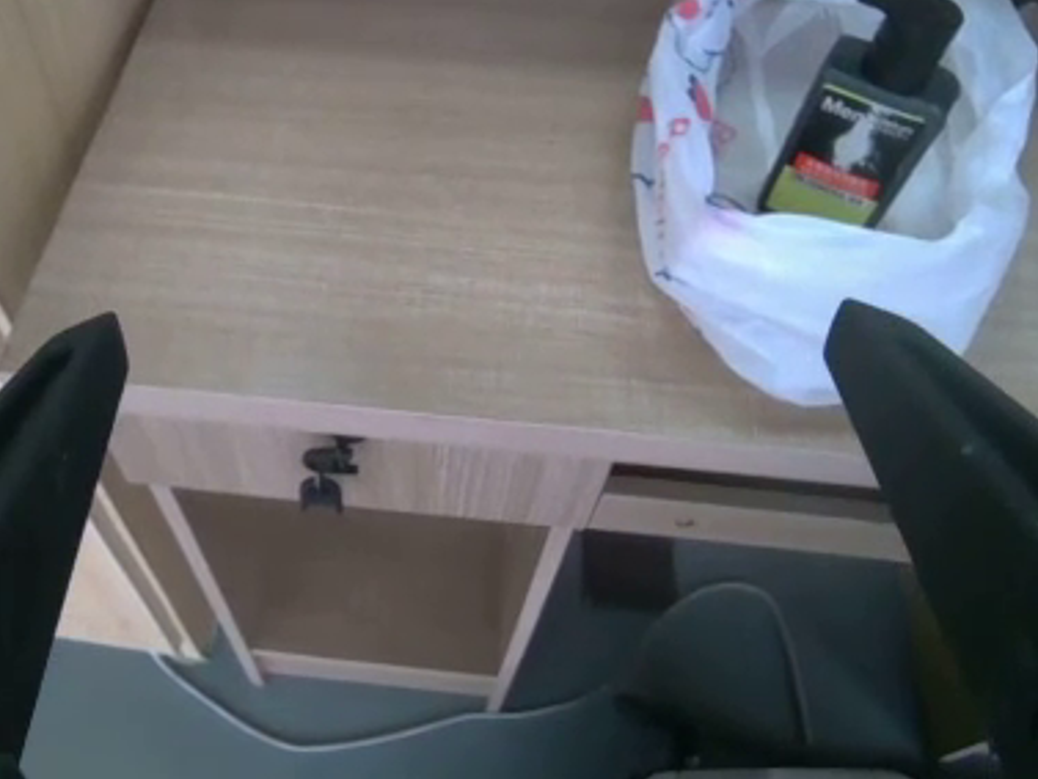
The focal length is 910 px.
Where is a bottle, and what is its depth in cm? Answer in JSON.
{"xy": [879, 97], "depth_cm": 43.6}
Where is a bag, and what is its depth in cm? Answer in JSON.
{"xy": [758, 273], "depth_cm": 40.4}
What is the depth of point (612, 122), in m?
0.564
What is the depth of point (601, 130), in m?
0.558
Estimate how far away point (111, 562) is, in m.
0.792
